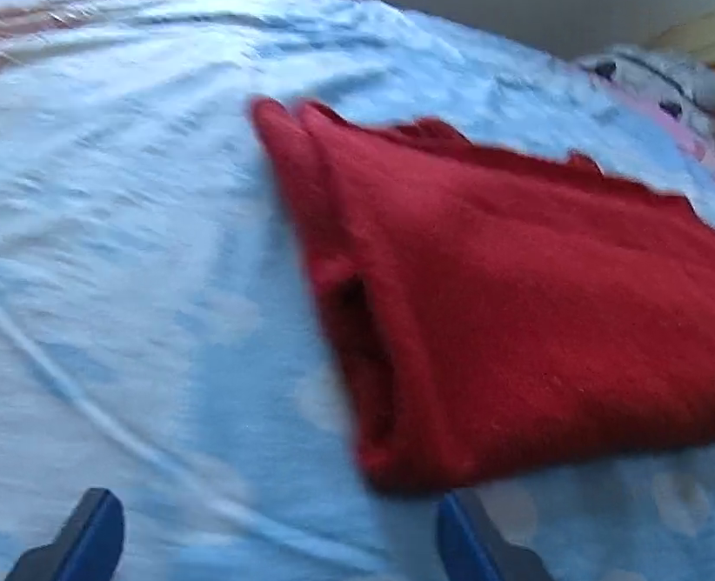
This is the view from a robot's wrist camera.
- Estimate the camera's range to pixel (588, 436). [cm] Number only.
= 16.6
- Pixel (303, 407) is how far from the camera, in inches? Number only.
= 6.2
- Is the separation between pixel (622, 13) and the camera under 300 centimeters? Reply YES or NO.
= YES
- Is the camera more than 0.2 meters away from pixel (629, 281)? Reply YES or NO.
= YES
